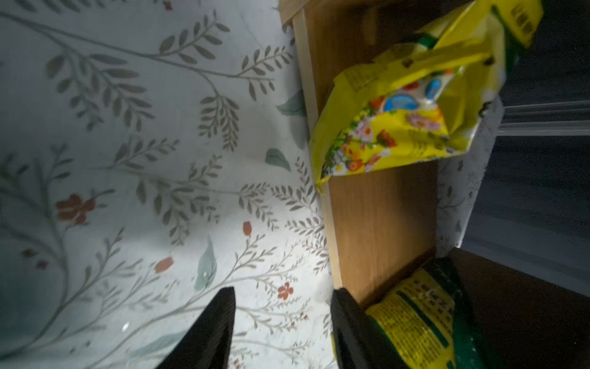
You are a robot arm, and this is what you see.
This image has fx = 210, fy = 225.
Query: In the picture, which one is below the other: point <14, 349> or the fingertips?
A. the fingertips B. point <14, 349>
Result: B
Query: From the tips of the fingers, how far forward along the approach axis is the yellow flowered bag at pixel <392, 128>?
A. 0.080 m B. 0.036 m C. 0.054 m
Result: B
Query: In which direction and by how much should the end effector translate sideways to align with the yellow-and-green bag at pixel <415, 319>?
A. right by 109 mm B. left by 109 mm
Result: A
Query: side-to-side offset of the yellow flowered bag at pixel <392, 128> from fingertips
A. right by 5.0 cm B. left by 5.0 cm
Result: A
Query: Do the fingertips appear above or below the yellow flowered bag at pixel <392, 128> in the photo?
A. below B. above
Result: A
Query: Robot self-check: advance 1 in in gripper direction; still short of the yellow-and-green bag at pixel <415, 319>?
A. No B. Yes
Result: B
